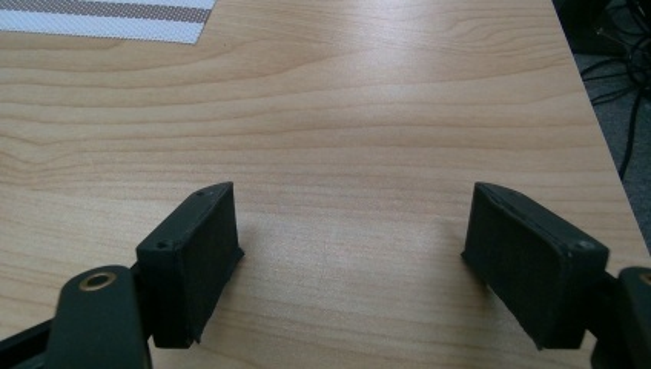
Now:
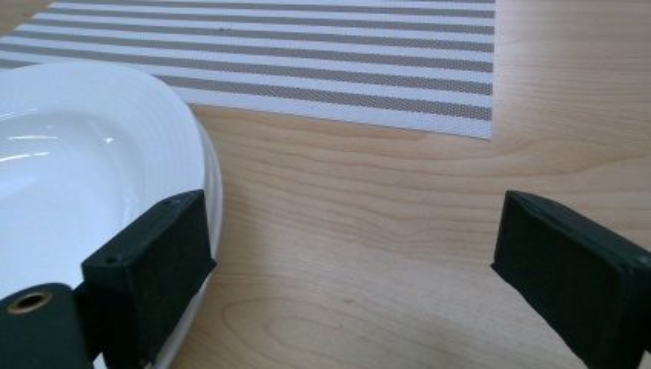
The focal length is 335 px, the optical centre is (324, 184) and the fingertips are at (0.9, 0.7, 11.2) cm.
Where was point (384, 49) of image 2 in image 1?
out of view
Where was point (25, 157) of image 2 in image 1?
out of view
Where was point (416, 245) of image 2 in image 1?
[51, 173]
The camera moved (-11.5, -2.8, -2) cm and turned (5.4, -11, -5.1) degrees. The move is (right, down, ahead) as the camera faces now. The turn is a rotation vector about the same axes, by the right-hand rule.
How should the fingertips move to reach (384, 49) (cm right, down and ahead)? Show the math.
In image 1: out of view, so can't triangulate
Estimated depth ≈ 24.3 cm
Right of the camera = (x − centre x) × depth ÷ focal length = (384 − 324) × 24.3 ÷ 335 = 4.4 cm
Down from the camera = (y − centre y) × depth ÷ focal length = (49 − 184) × 24.3 ÷ 335 = -9.8 cm
Offset = (right, down, depth) − fingertips = (4.4, -9.8, 24.3) − (0.9, 0.7, 11.2) = (3.5, -10.5, 13.1) cm
If I closed now, would that point be between the fingertips? no
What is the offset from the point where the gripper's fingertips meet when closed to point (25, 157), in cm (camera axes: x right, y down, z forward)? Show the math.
In image 1: out of view, so can't triangulate
Estimated depth ≈ 17.7 cm
Right of the camera ≈ -16.0 cm
Down from the camera ≈ -1.4 cm
Offset = (right, down, depth) − fingertips = (-16.0, -1.4, 17.7) − (0.9, 0.7, 11.2) = (-16.9, -2.1, 6.5) cm
If I closed now, would that point be between the fingertips? no
